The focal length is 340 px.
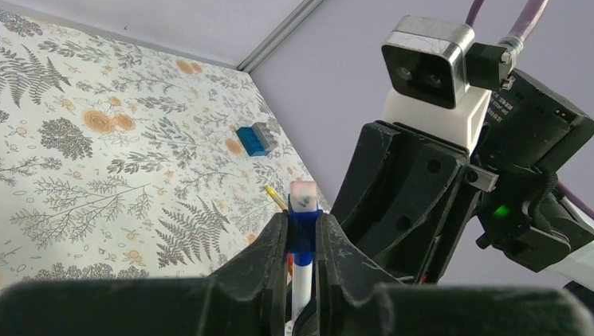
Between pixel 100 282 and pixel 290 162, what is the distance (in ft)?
2.692

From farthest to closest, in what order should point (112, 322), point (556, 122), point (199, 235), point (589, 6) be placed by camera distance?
1. point (589, 6)
2. point (199, 235)
3. point (556, 122)
4. point (112, 322)

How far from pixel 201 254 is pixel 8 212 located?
22.2cm

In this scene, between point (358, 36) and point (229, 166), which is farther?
point (358, 36)

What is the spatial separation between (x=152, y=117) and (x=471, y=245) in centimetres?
71.1

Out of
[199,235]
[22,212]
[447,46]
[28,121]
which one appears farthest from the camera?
[199,235]

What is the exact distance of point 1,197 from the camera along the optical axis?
346mm

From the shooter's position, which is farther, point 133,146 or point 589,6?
point 589,6

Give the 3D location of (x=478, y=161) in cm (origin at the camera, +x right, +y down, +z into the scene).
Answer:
(12.7, -0.5, 23.4)

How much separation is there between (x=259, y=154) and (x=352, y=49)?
1.159 feet

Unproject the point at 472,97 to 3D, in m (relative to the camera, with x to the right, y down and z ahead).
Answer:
(0.096, -0.039, 0.184)

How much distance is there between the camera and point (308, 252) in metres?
0.143

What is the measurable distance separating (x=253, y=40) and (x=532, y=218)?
0.808 meters

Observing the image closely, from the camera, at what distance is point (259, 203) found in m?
0.661

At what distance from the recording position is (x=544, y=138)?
21.7 cm

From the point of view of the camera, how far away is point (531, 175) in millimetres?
240

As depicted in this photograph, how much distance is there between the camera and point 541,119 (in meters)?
0.211

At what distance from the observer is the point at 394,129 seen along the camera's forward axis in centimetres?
19.9

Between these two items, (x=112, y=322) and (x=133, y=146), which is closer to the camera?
(x=112, y=322)

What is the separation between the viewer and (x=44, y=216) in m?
0.365

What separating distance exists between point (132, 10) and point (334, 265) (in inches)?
26.90

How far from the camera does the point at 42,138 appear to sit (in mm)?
413

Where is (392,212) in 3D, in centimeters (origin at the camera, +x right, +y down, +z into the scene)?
(5.1, 2.3, 17.8)
